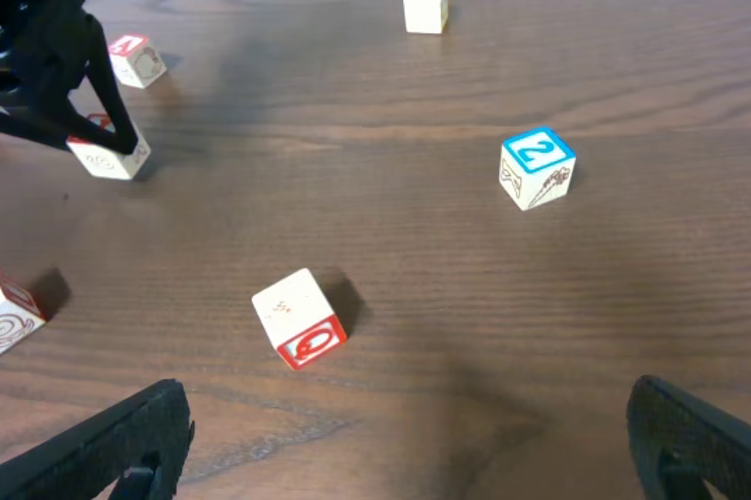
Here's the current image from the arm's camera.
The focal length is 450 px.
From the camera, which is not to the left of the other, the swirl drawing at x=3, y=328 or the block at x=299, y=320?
the block
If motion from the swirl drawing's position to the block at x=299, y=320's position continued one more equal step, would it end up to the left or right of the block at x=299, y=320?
right
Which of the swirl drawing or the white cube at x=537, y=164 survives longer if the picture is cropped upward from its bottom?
the white cube
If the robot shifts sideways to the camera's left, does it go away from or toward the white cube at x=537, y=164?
away from
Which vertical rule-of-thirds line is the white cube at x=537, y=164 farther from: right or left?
left
